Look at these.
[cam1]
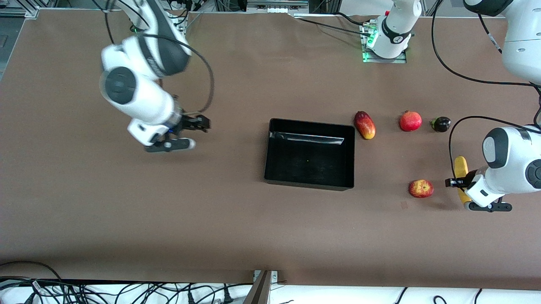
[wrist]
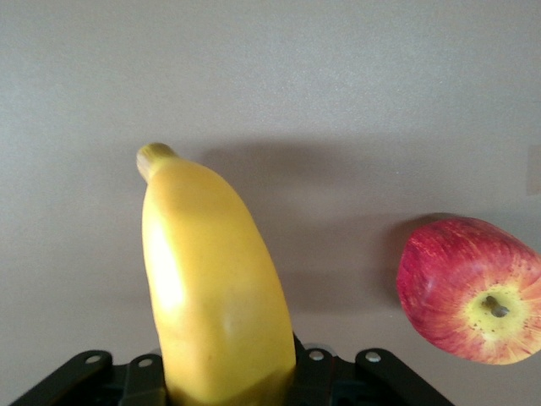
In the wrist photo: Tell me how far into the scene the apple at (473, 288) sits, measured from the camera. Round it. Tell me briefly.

6 inches, roughly.

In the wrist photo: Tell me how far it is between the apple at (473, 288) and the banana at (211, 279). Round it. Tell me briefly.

My estimate is 5 inches.

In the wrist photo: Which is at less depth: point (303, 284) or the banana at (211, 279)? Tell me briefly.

The banana at (211, 279) sits closer.

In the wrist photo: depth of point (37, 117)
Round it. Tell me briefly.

Its depth is about 8 inches.

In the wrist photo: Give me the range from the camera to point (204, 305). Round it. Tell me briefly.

Estimated at 3 inches.

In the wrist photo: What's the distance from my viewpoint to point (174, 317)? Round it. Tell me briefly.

That's 3 inches.

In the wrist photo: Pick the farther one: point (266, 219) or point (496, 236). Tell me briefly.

The more distant is point (266, 219).

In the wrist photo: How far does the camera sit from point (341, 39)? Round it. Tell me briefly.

Roughly 7 inches from the viewpoint.

